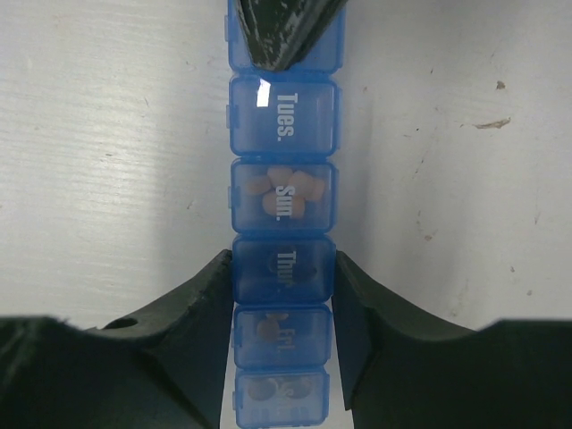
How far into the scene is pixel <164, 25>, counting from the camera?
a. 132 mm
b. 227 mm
a
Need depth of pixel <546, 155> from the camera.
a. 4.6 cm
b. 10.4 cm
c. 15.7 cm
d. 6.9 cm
c
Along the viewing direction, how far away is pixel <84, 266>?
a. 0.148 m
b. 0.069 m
a
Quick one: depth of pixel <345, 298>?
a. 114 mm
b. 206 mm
a
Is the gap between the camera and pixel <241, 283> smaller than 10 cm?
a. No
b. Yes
a
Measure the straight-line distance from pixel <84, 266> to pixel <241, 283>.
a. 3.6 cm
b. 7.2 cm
b
